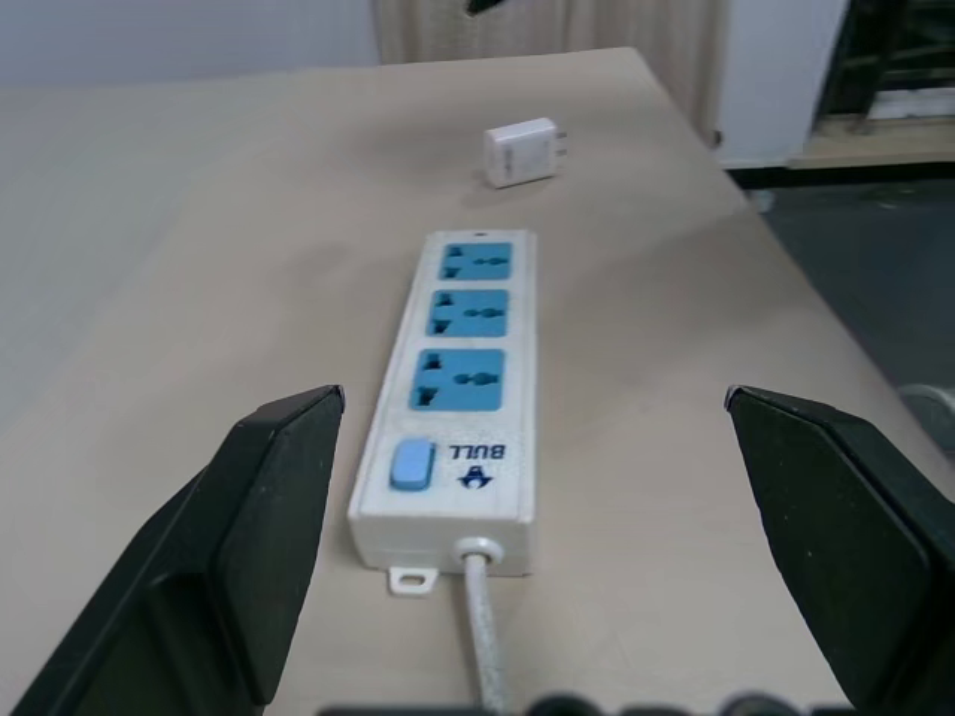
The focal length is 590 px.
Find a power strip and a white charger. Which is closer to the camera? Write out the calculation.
Power strip: at (445, 481), depth ≈ 16.8 cm
White charger: at (523, 152), depth ≈ 37.2 cm
Compare the depths: 16.8 < 37.2
Answer: power strip
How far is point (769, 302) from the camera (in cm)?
27.9
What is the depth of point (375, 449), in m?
0.179
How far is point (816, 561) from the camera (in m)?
0.077
